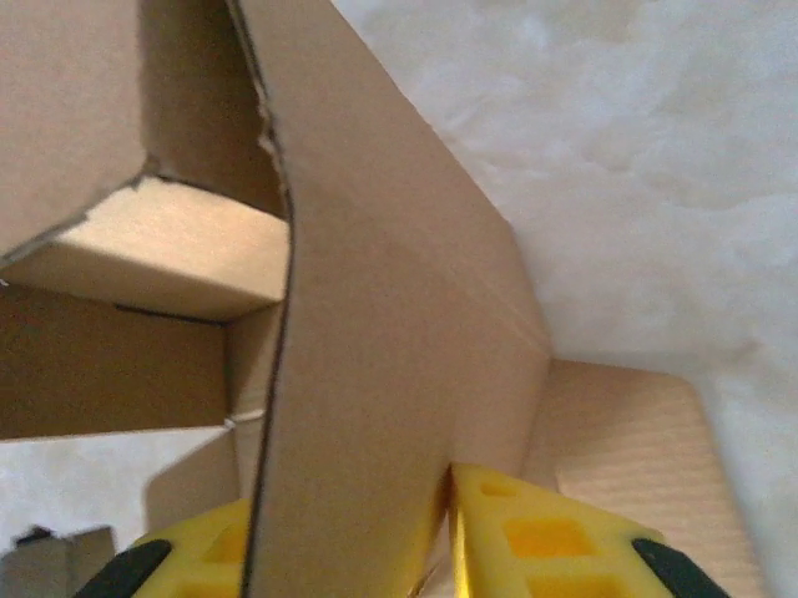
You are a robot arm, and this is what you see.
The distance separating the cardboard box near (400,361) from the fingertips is 3.1 cm.
